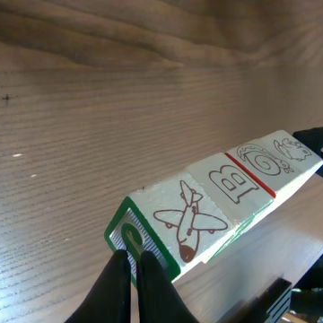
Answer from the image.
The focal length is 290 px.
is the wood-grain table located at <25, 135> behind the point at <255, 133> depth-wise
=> No
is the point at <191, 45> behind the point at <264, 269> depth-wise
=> No
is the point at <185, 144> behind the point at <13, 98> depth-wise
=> Yes
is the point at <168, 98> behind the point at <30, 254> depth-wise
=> Yes
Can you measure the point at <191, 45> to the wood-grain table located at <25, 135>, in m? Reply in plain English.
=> My estimate is 0.177 meters.
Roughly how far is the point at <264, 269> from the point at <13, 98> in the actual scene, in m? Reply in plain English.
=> I'd say 0.495 meters.
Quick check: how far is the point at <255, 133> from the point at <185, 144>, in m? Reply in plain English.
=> About 0.144 meters apart.
